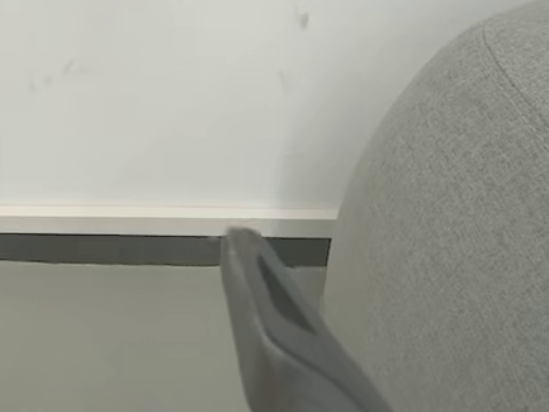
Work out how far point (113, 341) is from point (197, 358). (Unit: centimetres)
7.6 centimetres
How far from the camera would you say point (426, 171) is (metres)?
0.307 metres
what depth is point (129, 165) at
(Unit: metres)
0.527 metres
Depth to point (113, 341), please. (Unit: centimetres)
53.1 centimetres
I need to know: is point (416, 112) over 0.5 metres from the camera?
No
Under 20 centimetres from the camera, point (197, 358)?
No
